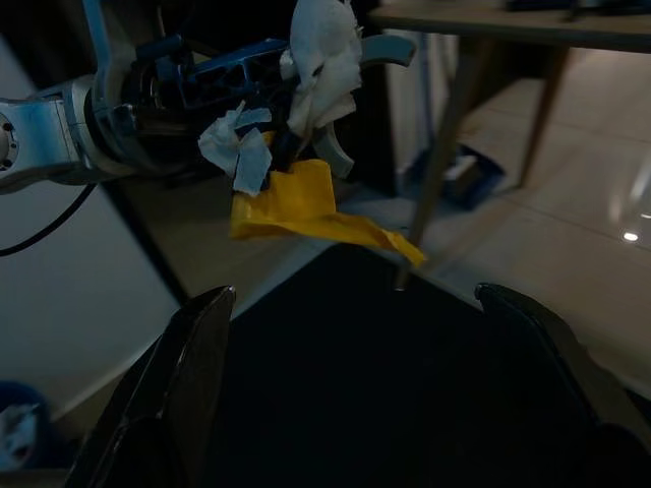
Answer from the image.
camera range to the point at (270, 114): 6.8 in
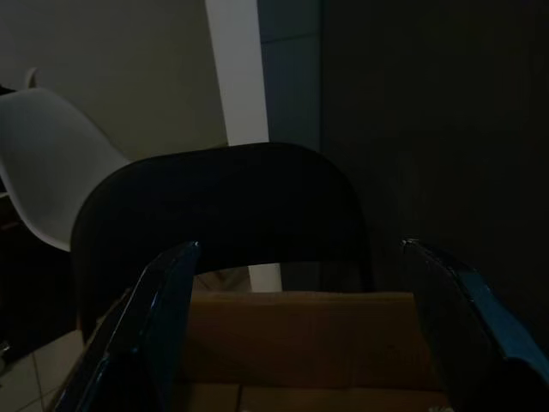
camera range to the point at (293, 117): 24.9 in
